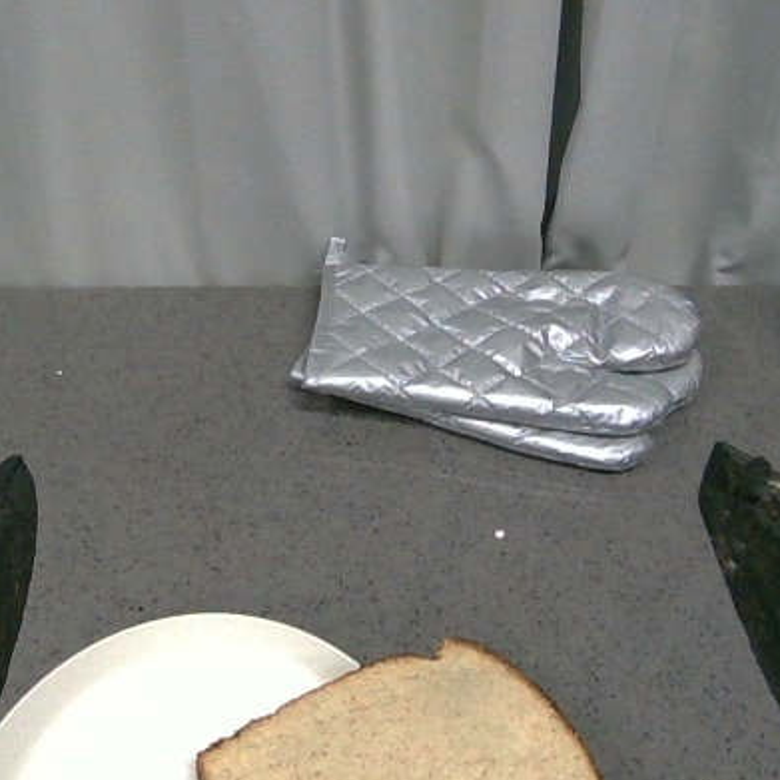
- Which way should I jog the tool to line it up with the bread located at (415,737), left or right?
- Relative to the gripper, the bread located at (415,737) is on the right.
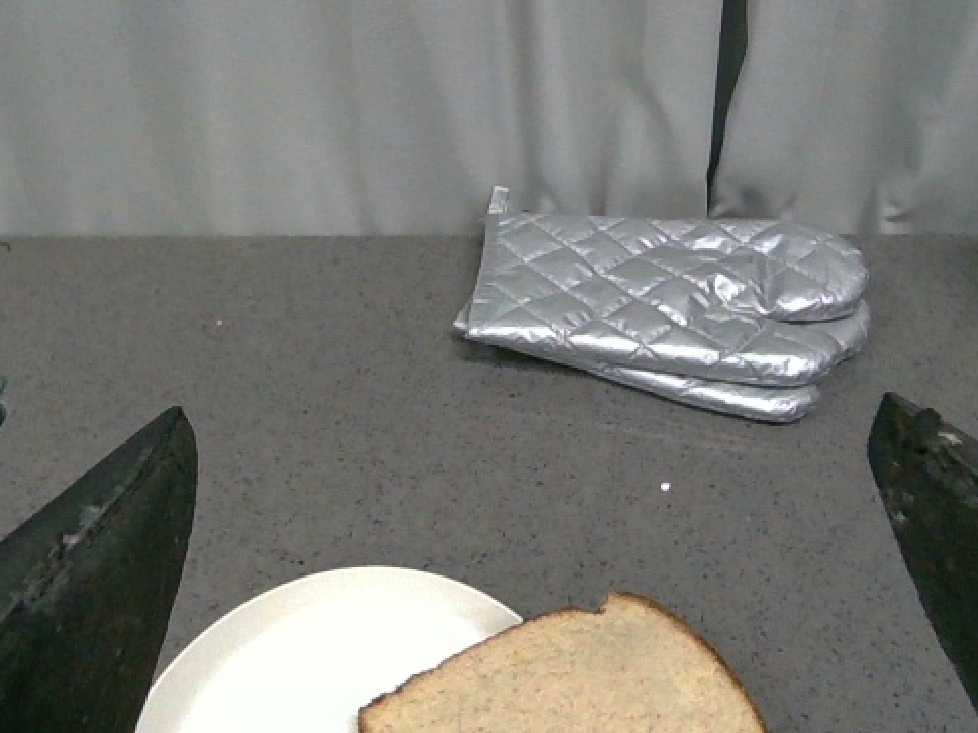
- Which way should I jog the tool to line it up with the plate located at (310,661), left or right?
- Relative to the gripper, the plate located at (310,661) is on the left.
